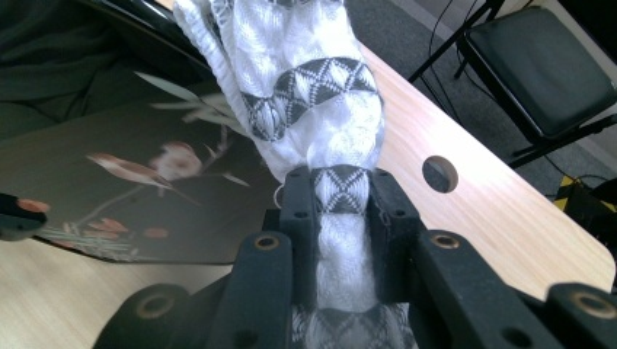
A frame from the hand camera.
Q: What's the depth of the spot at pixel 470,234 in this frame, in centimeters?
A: Approx. 36.6 cm
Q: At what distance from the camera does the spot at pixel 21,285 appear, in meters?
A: Approx. 0.255 m
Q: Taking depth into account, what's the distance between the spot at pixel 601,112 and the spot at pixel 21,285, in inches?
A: Approx. 52.7 in
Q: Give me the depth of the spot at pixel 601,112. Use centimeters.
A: Approx. 94.4 cm
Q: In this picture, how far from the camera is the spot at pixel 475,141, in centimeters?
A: Approx. 42.0 cm
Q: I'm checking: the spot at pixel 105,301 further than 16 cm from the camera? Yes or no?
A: Yes
